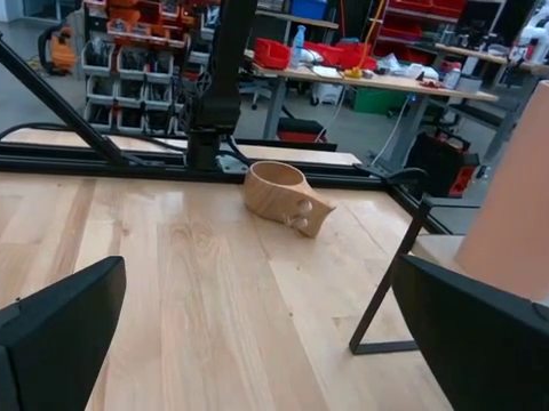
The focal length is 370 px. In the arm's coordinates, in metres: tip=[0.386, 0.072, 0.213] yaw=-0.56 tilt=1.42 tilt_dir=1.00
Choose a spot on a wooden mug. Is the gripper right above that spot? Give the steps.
Wooden mug: at (283, 200)
Going straight down, the gripper lands: below the picture
Gap right in the picture ≈ 0.096 m
Gap up in the picture ≈ 0.385 m
Picture right, in the arm's axes = (cos(yaw), sin(yaw)) = (cos(-0.56), sin(-0.56)) = (0.847, -0.531)
Picture up, in the arm's axes = (-sin(yaw), cos(yaw)) = (0.531, 0.847)
Move = gap right · picture right + gap up · picture up = 0.096 · (0.847, -0.531) + 0.385 · (0.531, 0.847) = (0.286, 0.275) m
New position = tip + move = (0.386, 0.072) + (0.286, 0.275) = (0.672, 0.347) m
Distance to move = √(0.286² + 0.275²) = 0.397 m
Lined up (within 0.02 m)? 0.397 ≥ 0.02, so no
